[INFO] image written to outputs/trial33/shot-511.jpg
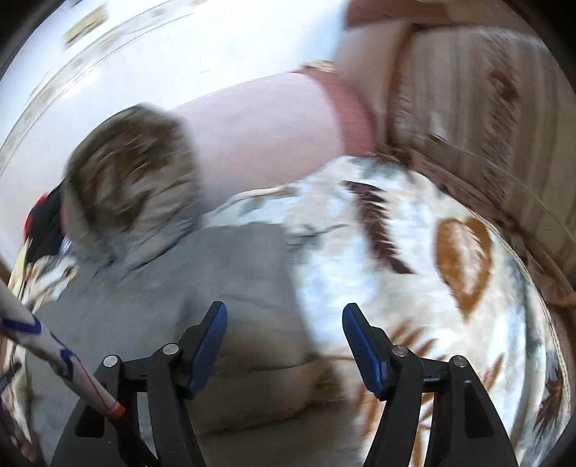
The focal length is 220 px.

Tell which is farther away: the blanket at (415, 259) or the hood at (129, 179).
the hood

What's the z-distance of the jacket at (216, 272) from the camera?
7.6 inches

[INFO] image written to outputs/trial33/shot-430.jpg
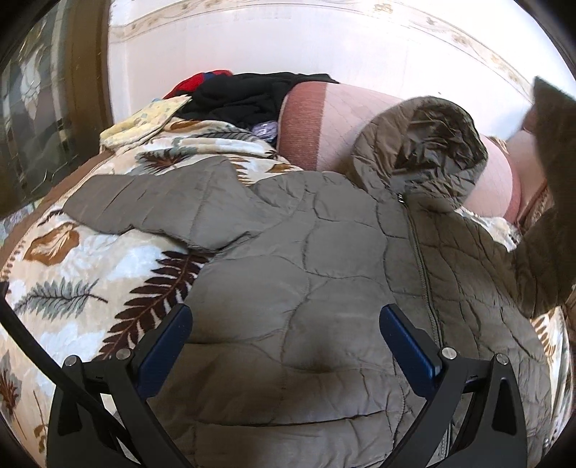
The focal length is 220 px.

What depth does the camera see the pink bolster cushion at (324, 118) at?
17.3 inches

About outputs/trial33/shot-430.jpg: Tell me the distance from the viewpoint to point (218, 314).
6.7 inches

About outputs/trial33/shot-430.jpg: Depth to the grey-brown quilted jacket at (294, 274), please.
8.3 inches

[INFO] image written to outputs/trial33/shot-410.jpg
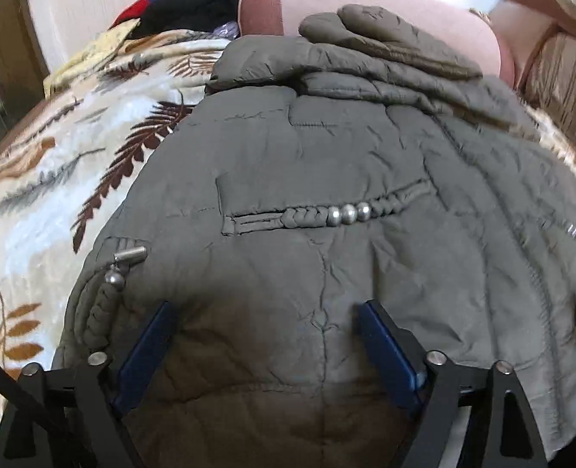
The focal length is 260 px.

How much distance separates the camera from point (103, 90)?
14.8 inches

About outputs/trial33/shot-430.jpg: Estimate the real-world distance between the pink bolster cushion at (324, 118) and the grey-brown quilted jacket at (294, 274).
15.4 inches

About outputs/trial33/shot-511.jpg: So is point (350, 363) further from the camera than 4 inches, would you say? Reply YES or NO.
YES

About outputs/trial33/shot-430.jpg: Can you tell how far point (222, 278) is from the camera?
7.7 inches

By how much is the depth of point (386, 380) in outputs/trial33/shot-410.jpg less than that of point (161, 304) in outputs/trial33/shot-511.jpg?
3.5 inches

